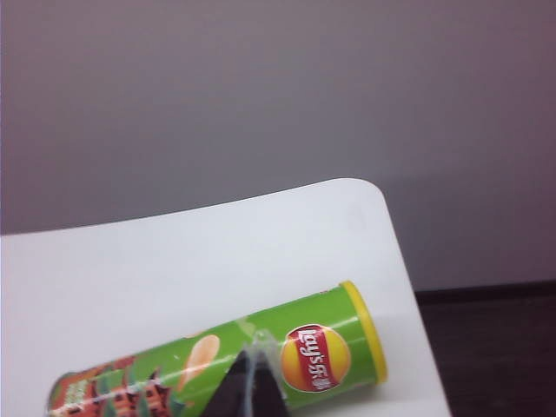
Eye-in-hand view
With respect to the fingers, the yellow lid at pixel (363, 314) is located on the right.
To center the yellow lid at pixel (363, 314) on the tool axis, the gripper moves 58 mm to the right and 109 mm down.
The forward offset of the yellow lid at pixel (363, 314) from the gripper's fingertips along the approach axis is 119 mm.
